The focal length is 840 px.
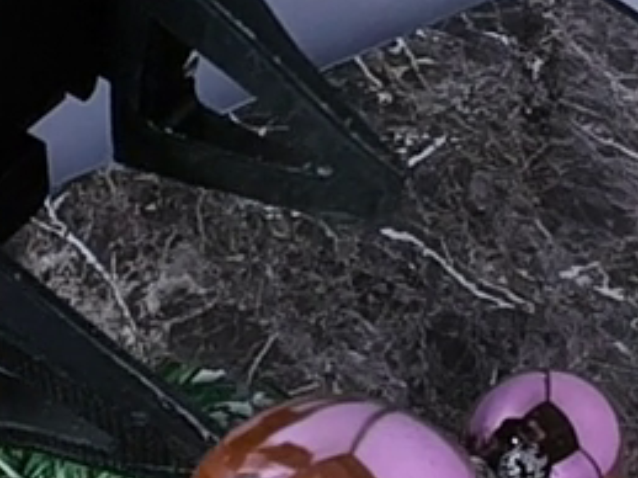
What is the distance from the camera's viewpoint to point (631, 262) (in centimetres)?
52.1

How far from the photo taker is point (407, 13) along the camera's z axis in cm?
77.0

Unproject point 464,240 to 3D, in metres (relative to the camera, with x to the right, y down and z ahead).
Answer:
(0.095, 0.001, 0.552)

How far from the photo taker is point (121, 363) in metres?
0.12

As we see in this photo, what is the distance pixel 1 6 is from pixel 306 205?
0.237 ft

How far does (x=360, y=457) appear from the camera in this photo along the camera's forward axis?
0.293ft

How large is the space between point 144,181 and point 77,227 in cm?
6.2

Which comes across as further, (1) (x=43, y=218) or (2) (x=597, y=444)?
(1) (x=43, y=218)

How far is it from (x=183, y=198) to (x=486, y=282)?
225mm

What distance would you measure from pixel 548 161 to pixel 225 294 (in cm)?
24.7

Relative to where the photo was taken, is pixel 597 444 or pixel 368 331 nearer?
pixel 597 444

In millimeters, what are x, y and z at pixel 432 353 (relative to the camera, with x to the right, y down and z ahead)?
(67, 68, 497)

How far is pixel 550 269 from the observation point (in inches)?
20.75

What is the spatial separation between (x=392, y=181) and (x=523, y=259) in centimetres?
39.7

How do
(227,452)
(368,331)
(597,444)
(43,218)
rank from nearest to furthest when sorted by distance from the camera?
(227,452), (597,444), (368,331), (43,218)

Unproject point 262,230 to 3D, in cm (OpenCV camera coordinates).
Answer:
(-3.9, -0.6, 57.6)

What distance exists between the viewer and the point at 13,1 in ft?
0.47

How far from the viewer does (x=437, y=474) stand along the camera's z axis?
3.41 inches

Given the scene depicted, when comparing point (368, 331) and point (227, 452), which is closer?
point (227, 452)

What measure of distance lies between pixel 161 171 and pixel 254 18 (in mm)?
50

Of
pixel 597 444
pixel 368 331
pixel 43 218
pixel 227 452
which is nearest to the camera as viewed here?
pixel 227 452

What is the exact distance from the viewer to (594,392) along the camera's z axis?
22.4 centimetres

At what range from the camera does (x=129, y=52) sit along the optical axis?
0.17 metres
